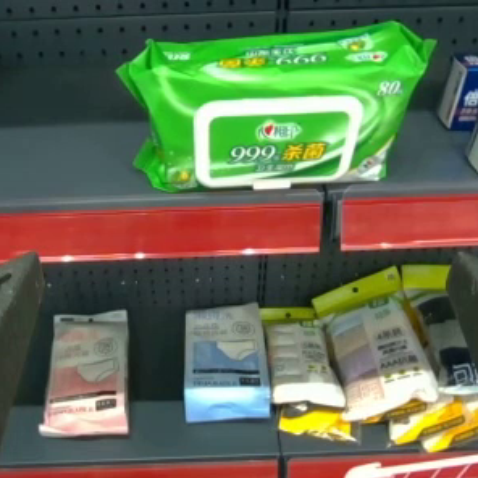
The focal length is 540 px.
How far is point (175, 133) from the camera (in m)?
0.354
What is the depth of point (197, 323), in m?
0.793
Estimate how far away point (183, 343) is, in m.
0.822
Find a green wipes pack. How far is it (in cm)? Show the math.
Pixel: (276, 107)
Opposite edges: (151, 119), (408, 100)
Span in the image = √((408 − 151)² + (119 − 100)²) = 258 px
Actual span ≈ 16.9 cm
Distance = focal length × actual span ÷ span in the image = 540 × 16.9 ÷ 258 = 35.4 cm
